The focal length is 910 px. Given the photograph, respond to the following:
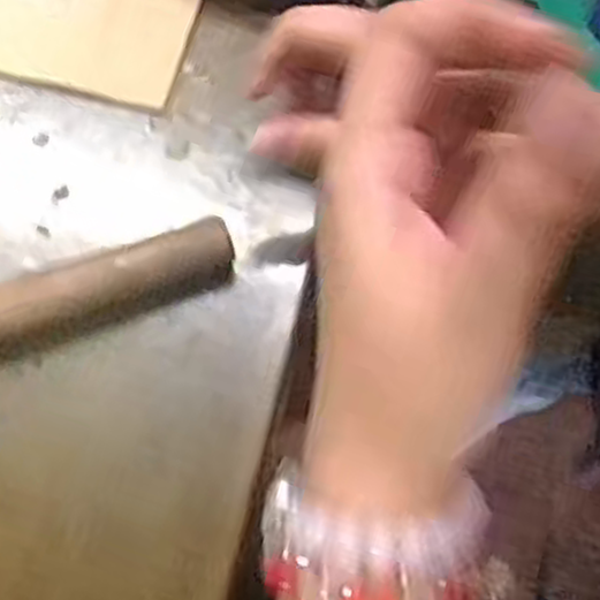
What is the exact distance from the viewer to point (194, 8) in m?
0.50

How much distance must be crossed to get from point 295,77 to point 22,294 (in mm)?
165

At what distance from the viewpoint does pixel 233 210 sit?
1.545ft

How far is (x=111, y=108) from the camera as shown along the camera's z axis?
1.592 ft

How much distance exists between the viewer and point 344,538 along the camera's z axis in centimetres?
23.2

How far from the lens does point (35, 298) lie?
0.42 m

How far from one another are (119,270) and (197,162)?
0.09m

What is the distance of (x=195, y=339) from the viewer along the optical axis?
1.426 feet

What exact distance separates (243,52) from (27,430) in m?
0.23

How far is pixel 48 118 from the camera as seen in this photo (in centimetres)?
47.8

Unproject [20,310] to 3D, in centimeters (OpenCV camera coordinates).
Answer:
(-13.0, 0.5, 41.4)

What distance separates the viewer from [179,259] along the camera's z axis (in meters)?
0.43

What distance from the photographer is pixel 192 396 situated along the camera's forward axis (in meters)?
0.43

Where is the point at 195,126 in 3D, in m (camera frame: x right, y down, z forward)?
(-0.057, -0.095, 0.485)

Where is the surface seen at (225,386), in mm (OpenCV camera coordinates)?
(-36, 40, 432)
